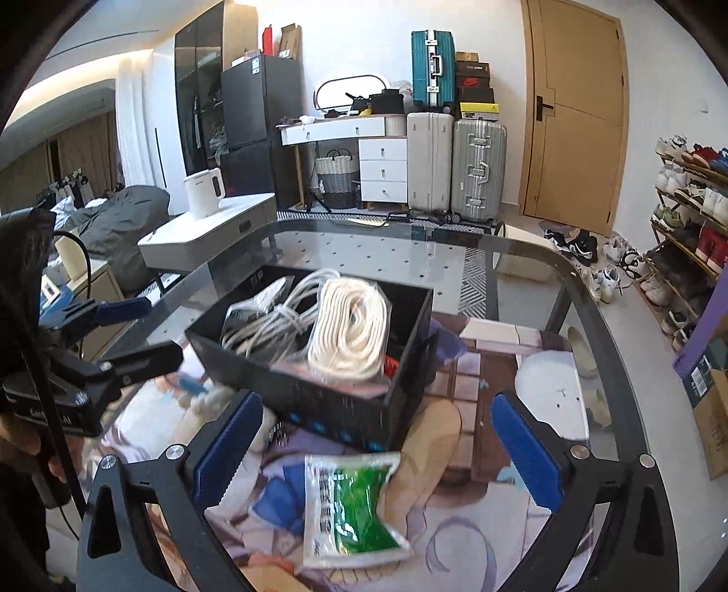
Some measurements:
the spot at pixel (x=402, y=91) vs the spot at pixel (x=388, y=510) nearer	the spot at pixel (x=388, y=510)
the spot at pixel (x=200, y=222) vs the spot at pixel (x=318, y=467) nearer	the spot at pixel (x=318, y=467)
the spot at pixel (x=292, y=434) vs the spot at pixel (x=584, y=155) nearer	the spot at pixel (x=292, y=434)
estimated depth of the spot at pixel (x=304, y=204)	2.26 m
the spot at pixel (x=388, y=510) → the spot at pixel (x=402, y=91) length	2.16 m
